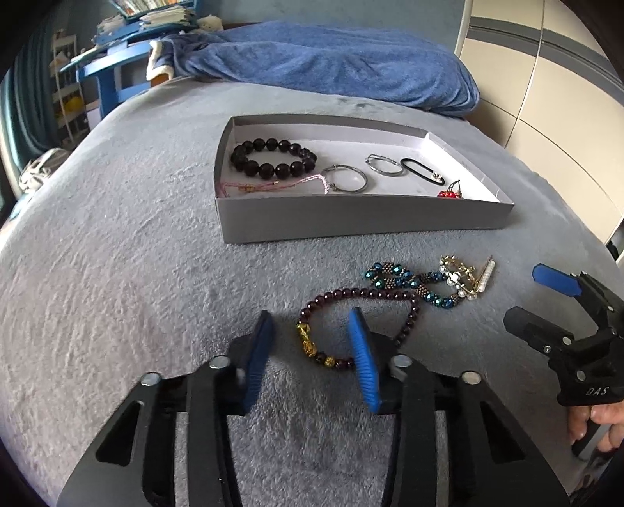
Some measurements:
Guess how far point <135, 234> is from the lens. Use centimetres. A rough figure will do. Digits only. 14
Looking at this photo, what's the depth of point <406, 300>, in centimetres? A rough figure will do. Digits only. 14
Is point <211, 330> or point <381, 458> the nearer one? point <381, 458>
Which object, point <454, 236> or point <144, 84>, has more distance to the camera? point <144, 84>
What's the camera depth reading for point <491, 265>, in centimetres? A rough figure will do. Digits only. 17
